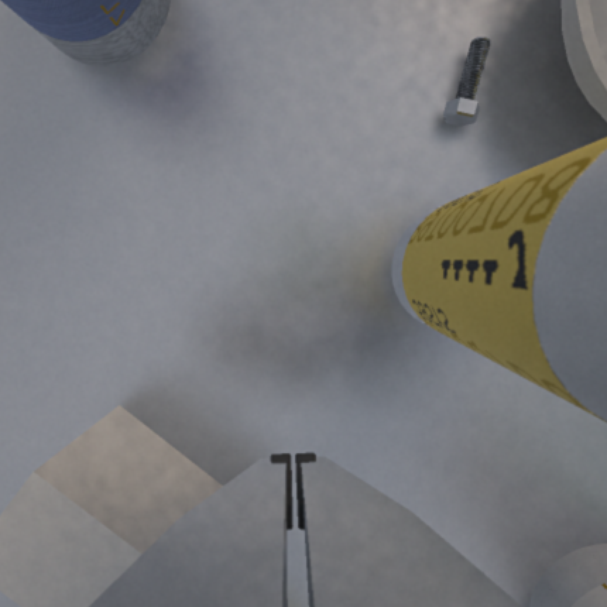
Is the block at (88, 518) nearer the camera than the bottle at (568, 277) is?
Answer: no
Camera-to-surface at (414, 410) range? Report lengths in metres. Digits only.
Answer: 0.142
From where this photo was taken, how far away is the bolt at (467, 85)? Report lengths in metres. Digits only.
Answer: 0.123
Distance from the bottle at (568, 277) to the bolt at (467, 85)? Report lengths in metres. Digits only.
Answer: 0.103
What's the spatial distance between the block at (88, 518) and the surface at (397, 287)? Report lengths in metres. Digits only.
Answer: 0.115
